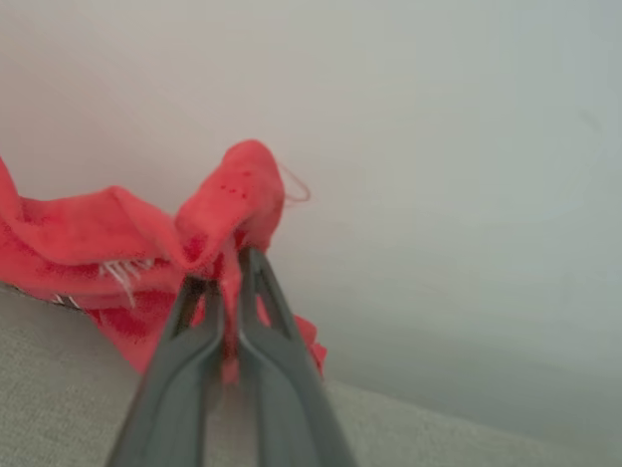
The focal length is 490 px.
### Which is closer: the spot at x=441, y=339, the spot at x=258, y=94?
The spot at x=258, y=94

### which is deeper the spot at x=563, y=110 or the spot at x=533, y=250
The spot at x=533, y=250

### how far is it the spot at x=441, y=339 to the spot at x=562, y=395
Approximately 12.1 cm

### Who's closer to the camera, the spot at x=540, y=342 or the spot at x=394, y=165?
The spot at x=394, y=165

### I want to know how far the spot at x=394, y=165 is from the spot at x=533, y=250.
Approximately 11.8 cm

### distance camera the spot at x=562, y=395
Approximately 45.7 cm

